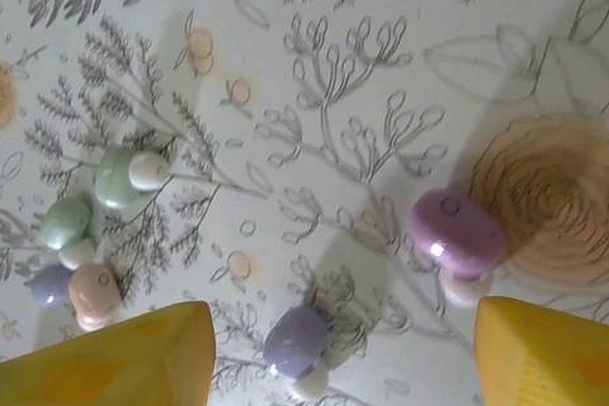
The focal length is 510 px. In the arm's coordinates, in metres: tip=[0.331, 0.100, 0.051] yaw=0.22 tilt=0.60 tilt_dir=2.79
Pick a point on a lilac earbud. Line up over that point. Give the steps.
Lilac earbud: at (454, 229)
Spot straight below the gripper: (421, 254)
Error right in the picture ≈ 0.012 m
Error up in the picture ≈ 0.012 m
Picture right, in the arm's axes = (cos(yaw), sin(yaw)) = (cos(0.22), sin(0.22)) = (0.976, 0.218)
Picture up, in the arm's axes = (-sin(yaw), cos(yaw)) = (-0.218, 0.976)
Move = error right * picture right + error up * picture up = 0.012 * (0.976, 0.218) + 0.012 * (-0.218, 0.976) = (0.009, 0.014) m
Goal = tip + move = (0.331, 0.100) + (0.009, 0.014) = (0.340, 0.114) m
Length of the move = sqrt(0.009^2 + 0.014^2) = 0.017 m
Lined up already (within 0.02 m)? 0.017 < 0.02, so yes
